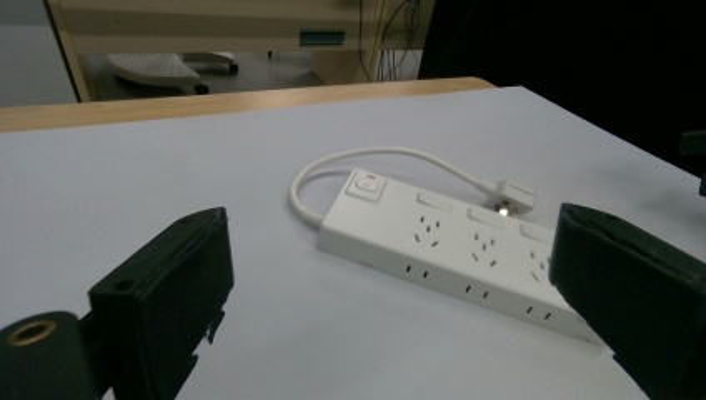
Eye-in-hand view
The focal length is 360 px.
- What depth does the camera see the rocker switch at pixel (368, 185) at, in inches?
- About 12.0 inches
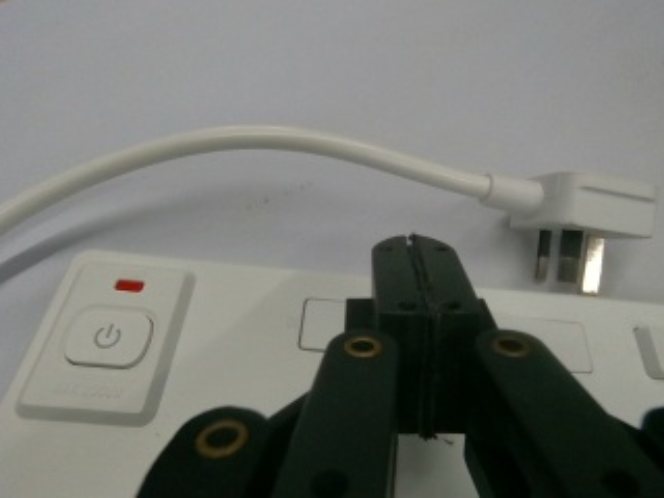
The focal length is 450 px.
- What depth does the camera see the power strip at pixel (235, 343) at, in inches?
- About 4.3 inches
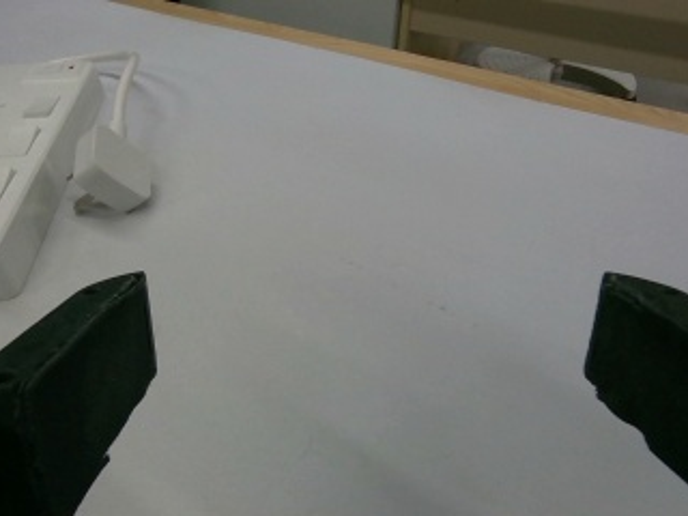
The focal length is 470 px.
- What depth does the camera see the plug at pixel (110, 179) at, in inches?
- About 8.6 inches
